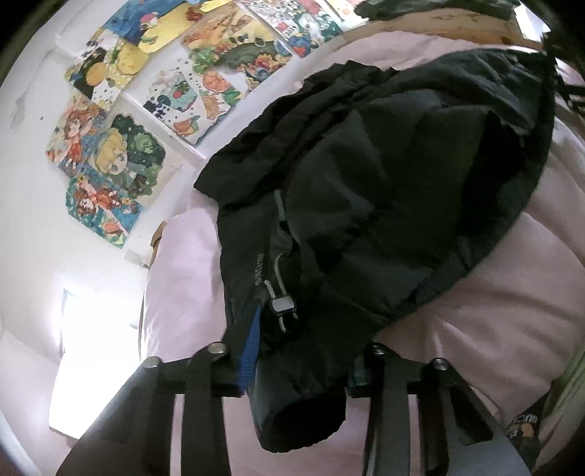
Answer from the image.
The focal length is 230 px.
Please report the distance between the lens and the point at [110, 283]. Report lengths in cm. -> I'd estimate 79.9 cm.
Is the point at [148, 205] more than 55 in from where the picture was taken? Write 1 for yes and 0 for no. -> 0
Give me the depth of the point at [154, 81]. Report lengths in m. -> The point at [154, 81] sits about 0.495 m away.
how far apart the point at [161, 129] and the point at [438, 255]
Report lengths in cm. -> It comes to 83.6 cm.
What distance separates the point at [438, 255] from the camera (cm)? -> The point at [438, 255] sits about 9.5 cm away.
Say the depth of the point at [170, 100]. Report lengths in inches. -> It's roughly 22.0 in from the lens.
